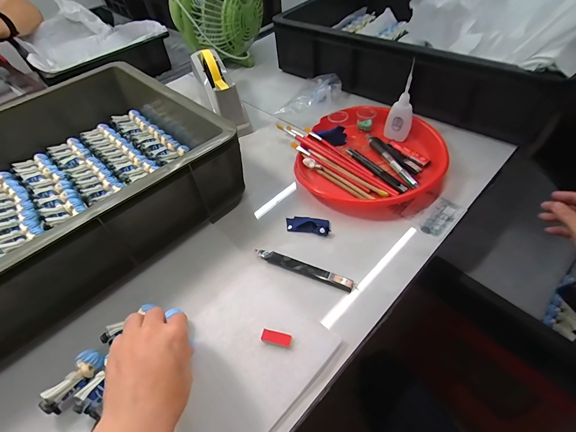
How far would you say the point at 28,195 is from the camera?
1.699 feet

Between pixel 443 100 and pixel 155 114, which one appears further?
pixel 155 114

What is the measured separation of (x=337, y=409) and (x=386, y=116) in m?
0.606

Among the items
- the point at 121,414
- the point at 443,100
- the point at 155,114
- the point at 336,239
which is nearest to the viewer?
the point at 121,414

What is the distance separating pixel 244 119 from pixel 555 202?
0.531 m

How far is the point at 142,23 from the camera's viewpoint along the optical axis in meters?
0.836

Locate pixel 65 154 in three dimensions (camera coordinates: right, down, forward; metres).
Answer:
(-0.431, -0.119, 0.586)

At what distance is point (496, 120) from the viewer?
54.4 centimetres

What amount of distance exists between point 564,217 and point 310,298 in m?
0.359

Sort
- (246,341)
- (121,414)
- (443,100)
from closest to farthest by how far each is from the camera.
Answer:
(121,414), (246,341), (443,100)

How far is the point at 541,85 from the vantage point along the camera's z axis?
1.509 feet

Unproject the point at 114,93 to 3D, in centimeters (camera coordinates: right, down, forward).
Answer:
(-38.4, -27.2, 67.2)

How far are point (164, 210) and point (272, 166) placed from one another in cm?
21.6

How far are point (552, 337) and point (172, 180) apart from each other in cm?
60.9

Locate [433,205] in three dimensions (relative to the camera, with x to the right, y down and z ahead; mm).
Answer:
(225, -17, 468)

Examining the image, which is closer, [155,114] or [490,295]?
[490,295]

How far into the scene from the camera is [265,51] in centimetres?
79.7

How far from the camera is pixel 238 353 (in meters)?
0.342

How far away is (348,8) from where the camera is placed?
0.876 meters

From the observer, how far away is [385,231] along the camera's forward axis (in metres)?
0.445

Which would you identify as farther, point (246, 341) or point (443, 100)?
point (443, 100)

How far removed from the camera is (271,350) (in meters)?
0.339

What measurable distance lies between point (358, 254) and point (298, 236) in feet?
0.291
